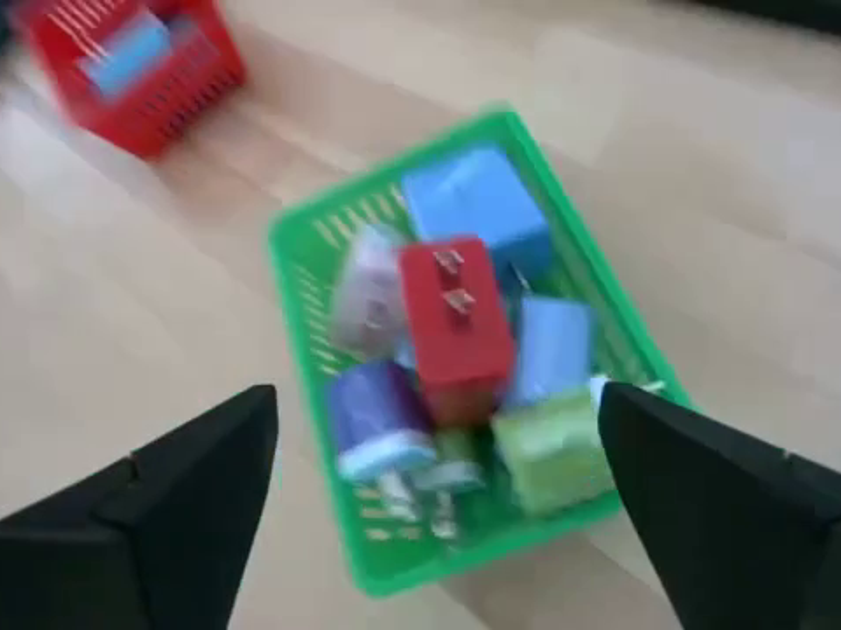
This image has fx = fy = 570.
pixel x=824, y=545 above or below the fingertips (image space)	below
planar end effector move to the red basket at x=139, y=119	163 mm to the left, then 44 mm up
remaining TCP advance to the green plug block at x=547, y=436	37 mm
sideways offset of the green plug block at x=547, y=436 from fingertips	32 mm to the right
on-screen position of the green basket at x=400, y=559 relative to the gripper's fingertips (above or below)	below
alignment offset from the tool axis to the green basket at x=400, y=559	8 mm to the left, then 81 mm down
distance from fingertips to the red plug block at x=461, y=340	54 mm
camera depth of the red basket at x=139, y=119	341 mm
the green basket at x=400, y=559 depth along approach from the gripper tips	45 mm
